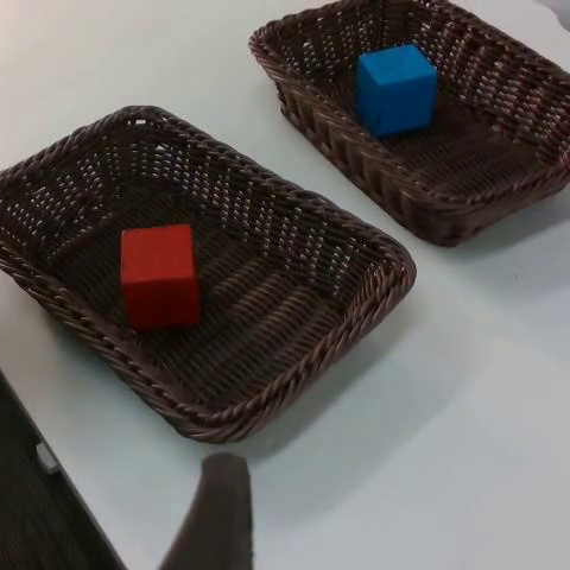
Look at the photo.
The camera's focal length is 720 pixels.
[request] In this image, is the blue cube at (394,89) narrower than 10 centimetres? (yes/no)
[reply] Yes
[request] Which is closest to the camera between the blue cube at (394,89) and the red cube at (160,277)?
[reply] red cube
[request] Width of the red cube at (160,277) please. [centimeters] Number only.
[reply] 4.9
